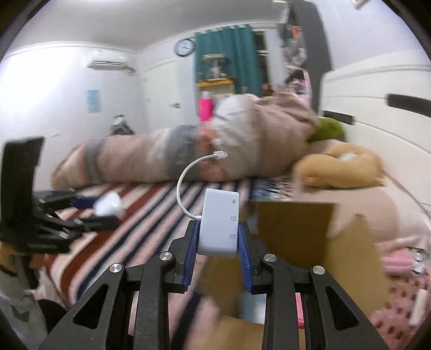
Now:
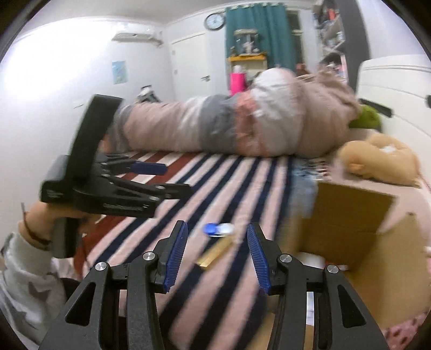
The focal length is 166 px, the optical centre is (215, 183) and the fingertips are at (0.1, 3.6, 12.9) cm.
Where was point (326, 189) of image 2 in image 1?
[265, 207]
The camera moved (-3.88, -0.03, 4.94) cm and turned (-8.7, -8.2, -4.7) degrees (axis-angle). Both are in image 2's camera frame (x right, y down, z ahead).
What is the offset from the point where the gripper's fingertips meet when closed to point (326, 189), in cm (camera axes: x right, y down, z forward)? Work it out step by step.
Match in image 1: (265, 207)
Lens distortion: too large to triangulate
Depth by eye ≈ 17.8 cm
Right of the camera ≈ 14.2 cm
Down from the camera ≈ 0.7 cm
Offset = (right, down, depth) - fingertips = (14.2, 0.7, 17.8) - (0.1, 3.6, 12.9) = (14.1, -2.9, 4.9) cm
Between the fingers? no
